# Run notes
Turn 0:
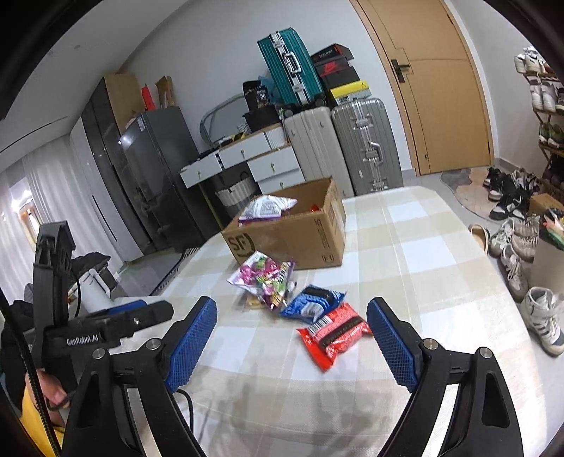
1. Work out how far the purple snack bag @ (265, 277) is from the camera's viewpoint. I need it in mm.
348 millimeters.
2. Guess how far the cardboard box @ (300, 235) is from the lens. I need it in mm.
373 millimeters.
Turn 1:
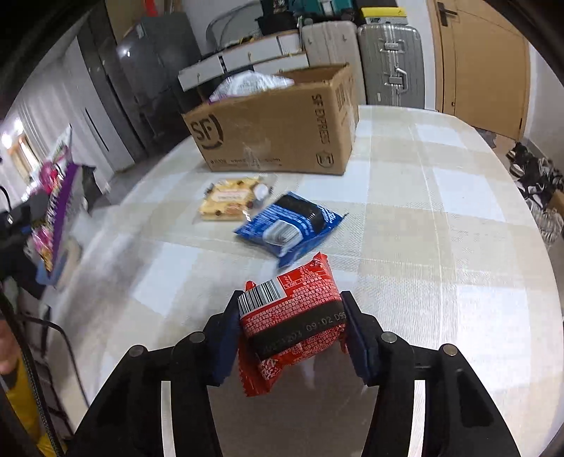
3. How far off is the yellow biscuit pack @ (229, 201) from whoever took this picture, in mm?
244 millimeters.
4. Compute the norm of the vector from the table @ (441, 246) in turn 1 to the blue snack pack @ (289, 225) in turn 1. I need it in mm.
133 millimeters.
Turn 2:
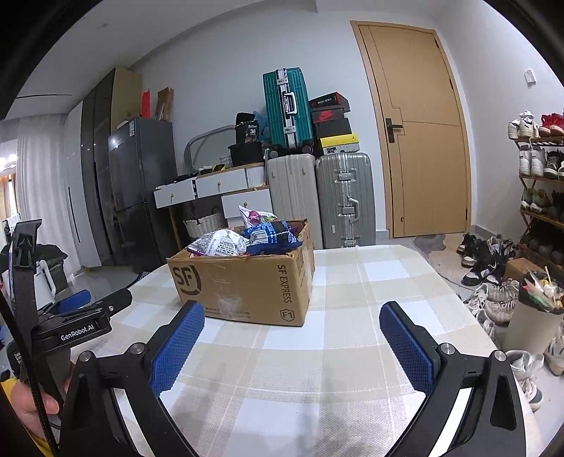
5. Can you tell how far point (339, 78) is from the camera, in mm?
1701 millimeters.
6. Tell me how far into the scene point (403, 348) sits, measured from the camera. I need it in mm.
78 millimeters.
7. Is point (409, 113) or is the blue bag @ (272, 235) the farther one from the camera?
Point (409, 113).
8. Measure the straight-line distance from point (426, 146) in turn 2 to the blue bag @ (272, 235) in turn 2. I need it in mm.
2337 millimeters.
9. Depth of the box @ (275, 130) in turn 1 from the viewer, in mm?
226 millimeters.
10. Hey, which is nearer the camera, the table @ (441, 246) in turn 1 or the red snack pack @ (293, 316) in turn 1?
The red snack pack.
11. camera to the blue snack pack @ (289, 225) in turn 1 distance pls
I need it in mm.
171 millimeters.
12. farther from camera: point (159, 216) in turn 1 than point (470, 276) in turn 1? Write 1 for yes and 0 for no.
1
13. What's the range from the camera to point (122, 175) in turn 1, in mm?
2645 millimeters.
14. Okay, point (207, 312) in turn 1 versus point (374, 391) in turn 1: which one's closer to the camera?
Point (374, 391) in turn 1.
